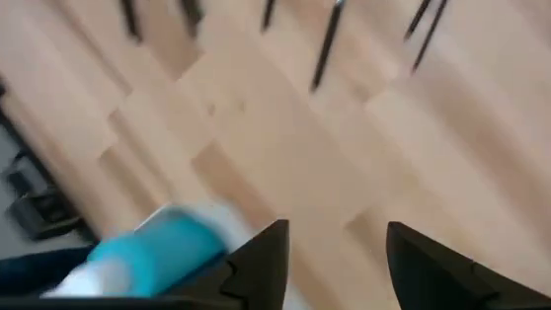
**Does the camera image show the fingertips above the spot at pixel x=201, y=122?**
No.

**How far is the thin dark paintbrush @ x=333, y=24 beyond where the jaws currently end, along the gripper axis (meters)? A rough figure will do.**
Roughly 0.24 m ahead of the tips.

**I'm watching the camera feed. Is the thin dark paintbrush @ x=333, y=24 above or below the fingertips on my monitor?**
In the picture, the thin dark paintbrush @ x=333, y=24 is above the fingertips.

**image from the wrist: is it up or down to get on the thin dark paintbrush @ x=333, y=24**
The gripper should go up.

